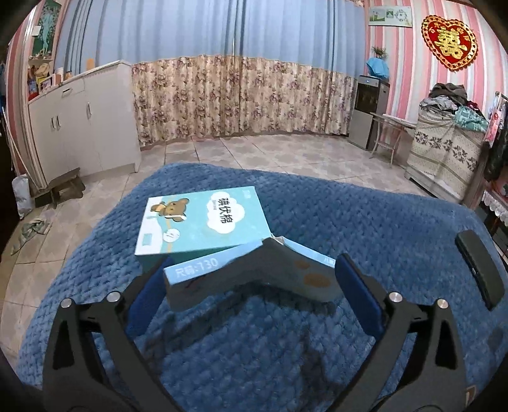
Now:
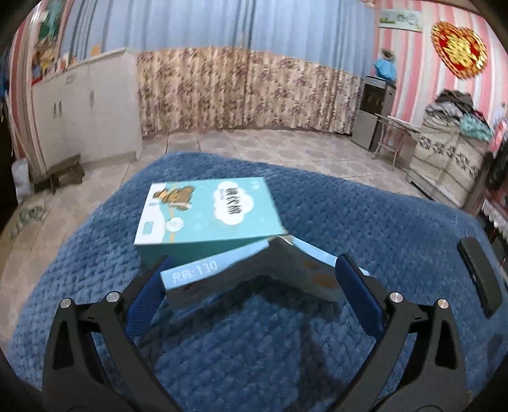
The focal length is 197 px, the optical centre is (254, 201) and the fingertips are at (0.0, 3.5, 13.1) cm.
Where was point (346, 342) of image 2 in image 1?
[340, 341]
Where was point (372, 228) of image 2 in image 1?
[365, 229]
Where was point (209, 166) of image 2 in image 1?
[204, 177]
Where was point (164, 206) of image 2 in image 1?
[162, 218]
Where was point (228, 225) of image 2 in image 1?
[221, 233]
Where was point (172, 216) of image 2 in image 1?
[169, 227]
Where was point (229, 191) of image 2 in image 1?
[221, 201]
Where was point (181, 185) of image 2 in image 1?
[176, 198]
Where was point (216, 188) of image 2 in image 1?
[209, 199]
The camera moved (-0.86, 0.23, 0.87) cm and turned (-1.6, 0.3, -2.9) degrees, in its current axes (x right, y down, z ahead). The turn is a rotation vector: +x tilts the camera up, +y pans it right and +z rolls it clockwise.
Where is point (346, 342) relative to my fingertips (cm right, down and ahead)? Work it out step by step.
Match in image 1: (340, 341)
Lens distortion: too large to triangulate
Estimated depth ≈ 10.9 cm
Right of the camera ≈ 7.1 cm
Down from the camera ≈ 10.9 cm
Offset = (right, down, depth) − fingertips = (7.1, 10.9, 10.9) − (0.0, 3.5, 13.1) = (7.1, 7.4, -2.2) cm
If I closed now, would that point be between the fingertips? no
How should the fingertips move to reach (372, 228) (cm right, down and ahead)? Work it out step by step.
Match in image 1: (365, 229)
Lens distortion: too large to triangulate
Estimated depth ≈ 20.8 cm
Right of the camera ≈ 14.5 cm
Down from the camera ≈ 3.3 cm
Offset = (right, down, depth) − fingertips = (14.5, 3.3, 20.8) − (0.0, 3.5, 13.1) = (14.5, -0.2, 7.7) cm
If I closed now, would that point be between the fingertips? no
